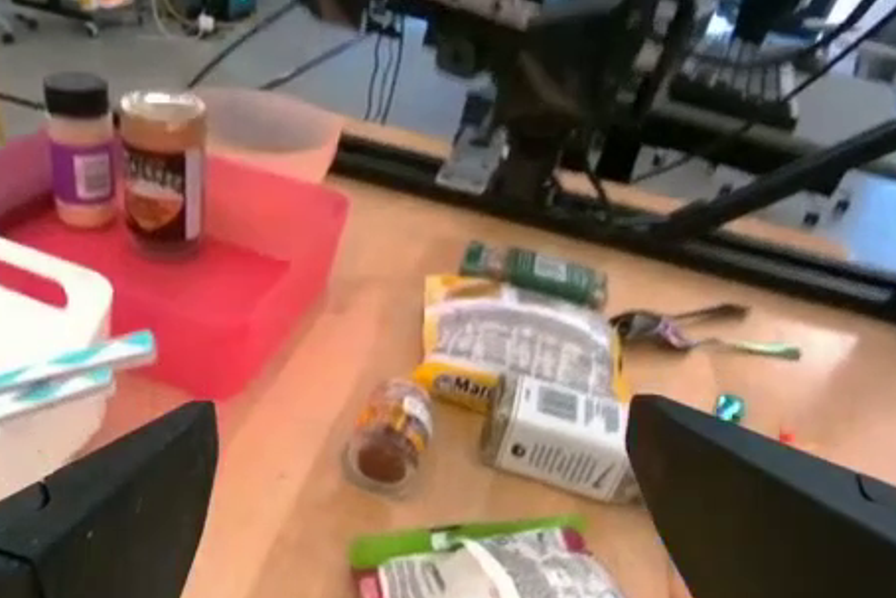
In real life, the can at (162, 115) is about 0.11 metres long.
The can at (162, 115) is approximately 0.06 metres in width.
